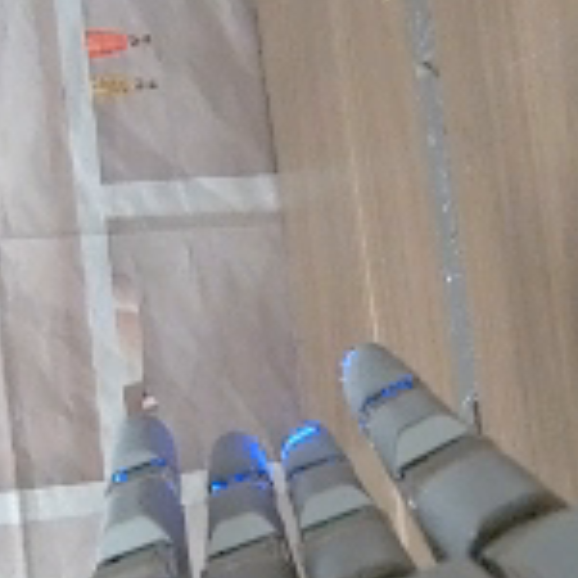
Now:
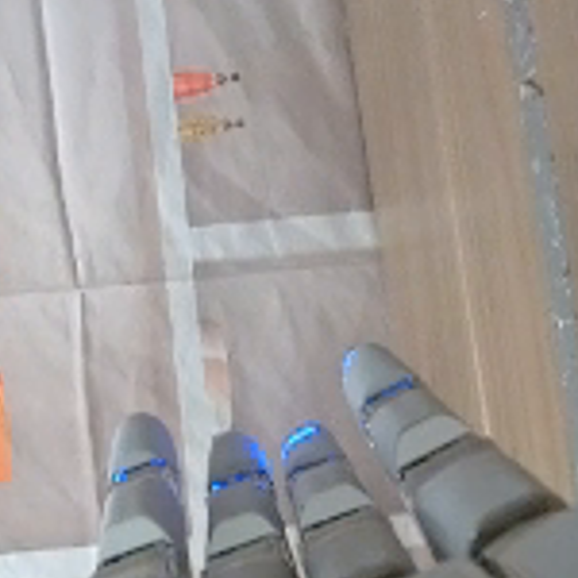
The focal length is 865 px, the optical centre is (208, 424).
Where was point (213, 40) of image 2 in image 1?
[127, 1]
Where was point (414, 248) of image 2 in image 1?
[316, 211]
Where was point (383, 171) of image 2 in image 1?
[288, 137]
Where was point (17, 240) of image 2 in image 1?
out of view
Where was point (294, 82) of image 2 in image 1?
[203, 47]
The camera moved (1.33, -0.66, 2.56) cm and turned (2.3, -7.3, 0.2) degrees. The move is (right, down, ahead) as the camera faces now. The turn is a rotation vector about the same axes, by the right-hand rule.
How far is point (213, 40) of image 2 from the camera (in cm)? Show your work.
In image 1: (127, 1)
Lens distortion: small, but non-square pixels can throw off triangulation
Depth ~ 51.7 cm
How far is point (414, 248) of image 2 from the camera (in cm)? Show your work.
In image 1: (316, 211)
Lens distortion: small, but non-square pixels can throw off triangulation
Depth ~ 43.3 cm
